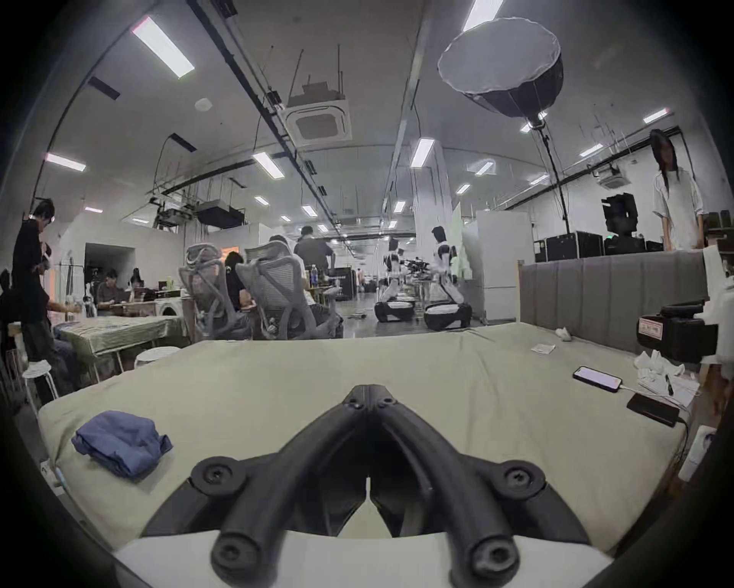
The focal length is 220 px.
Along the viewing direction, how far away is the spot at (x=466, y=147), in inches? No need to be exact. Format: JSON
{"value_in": 210}
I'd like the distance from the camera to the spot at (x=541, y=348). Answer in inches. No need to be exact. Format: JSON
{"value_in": 26}
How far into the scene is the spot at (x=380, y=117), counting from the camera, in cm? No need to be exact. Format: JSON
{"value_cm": 407}
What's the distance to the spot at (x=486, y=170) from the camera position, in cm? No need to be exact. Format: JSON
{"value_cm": 579}
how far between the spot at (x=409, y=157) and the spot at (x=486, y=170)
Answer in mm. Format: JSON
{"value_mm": 2715}
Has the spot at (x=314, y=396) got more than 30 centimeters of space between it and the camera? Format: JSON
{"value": true}
